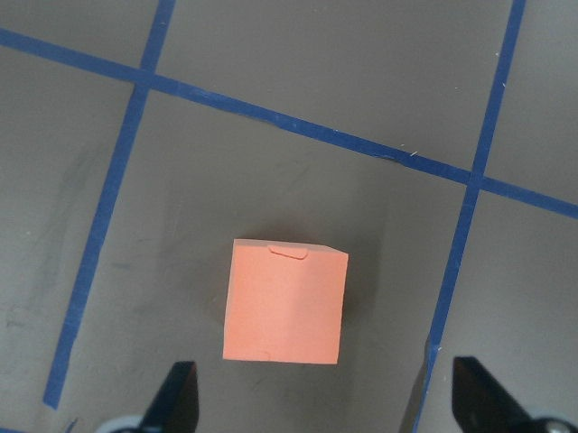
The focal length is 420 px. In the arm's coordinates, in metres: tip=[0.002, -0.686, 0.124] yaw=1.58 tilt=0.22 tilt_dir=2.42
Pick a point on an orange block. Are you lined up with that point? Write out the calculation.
Orange block: pixel (285, 284)
Spot straight below the gripper: (296, 330)
Gap right in the picture ≈ -0.006 m
Gap up in the picture ≈ 0.024 m
Picture right, in the arm's axes = (cos(yaw), sin(yaw)) = (cos(1.58), sin(1.58)) = (-0.009, 1.000)
Picture up, in the arm's axes = (-sin(yaw), cos(yaw)) = (-1.000, -0.009)
Move = gap right × picture right + gap up × picture up = -0.006 × (-0.009, 1.000) + 0.024 × (-1.000, -0.009) = (-0.024, -0.006) m
Target = tip + move = (0.002, -0.686) + (-0.024, -0.006) = (-0.022, -0.692) m
Length of the move = √((-0.024)² + (-0.006)²) = 0.025 m
Lined up (within 0.02 m)? 0.025 ≥ 0.02, so no
